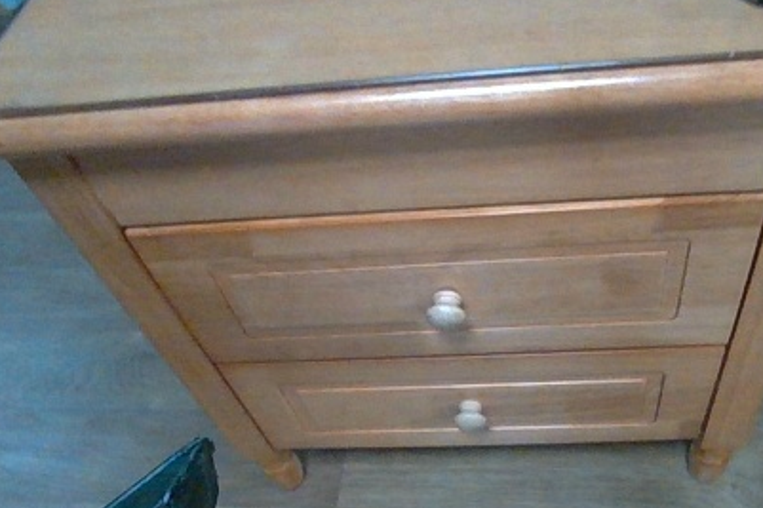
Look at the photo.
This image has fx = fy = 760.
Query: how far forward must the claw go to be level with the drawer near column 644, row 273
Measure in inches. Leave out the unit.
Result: 12.8
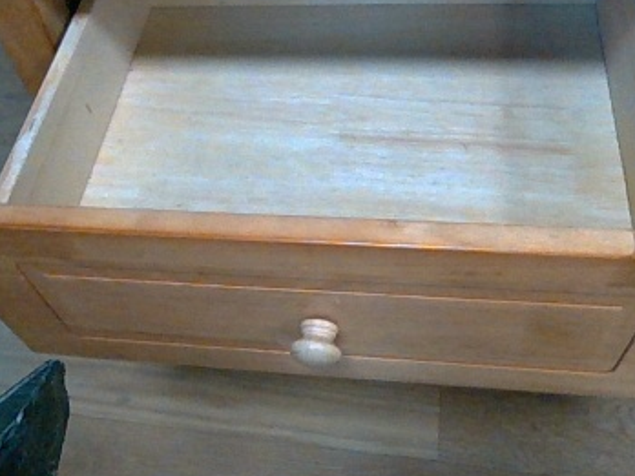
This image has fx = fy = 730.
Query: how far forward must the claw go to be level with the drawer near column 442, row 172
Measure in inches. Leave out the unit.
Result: 12.6
